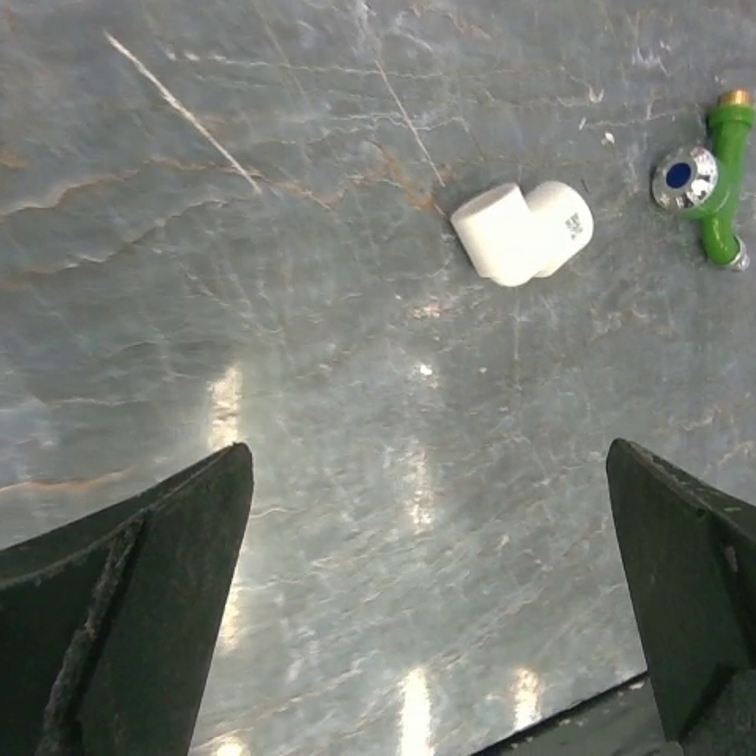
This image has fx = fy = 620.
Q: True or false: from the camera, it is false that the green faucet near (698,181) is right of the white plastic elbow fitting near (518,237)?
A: False.
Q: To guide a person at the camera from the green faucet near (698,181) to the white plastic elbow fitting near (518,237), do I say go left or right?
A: Left.
